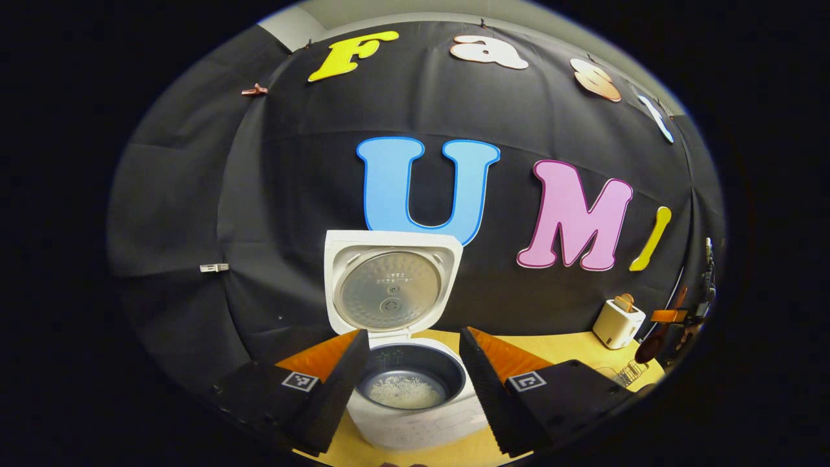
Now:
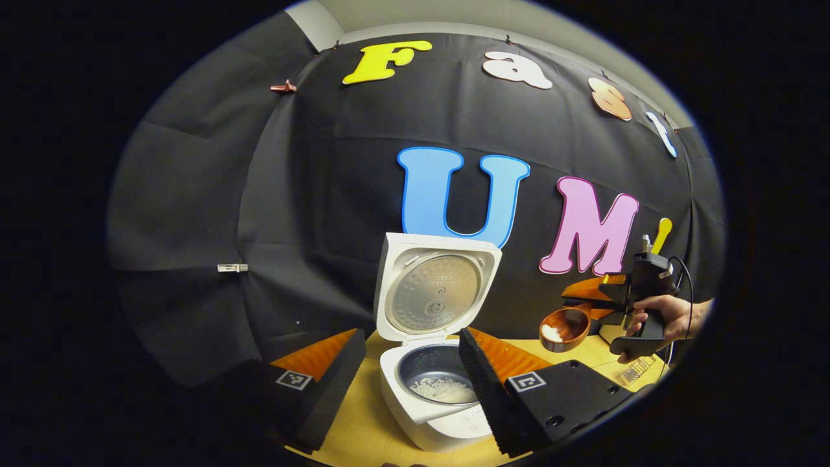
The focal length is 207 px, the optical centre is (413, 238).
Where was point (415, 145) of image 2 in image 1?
[375, 136]
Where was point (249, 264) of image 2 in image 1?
[229, 264]
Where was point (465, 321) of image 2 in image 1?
[430, 319]
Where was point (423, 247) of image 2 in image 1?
[363, 244]
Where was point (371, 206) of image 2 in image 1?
[335, 201]
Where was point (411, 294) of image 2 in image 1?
[360, 292]
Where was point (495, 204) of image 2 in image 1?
[462, 193]
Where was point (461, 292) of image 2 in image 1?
[419, 289]
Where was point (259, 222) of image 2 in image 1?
[236, 223]
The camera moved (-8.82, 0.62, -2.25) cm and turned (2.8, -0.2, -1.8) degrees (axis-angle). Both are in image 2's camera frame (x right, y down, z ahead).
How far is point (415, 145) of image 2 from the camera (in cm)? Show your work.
In image 1: (375, 136)
Lens distortion: too large to triangulate
Depth ~ 47.6 cm
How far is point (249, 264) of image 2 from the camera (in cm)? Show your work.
In image 1: (229, 264)
Lens distortion: too large to triangulate
Depth ~ 49.2 cm
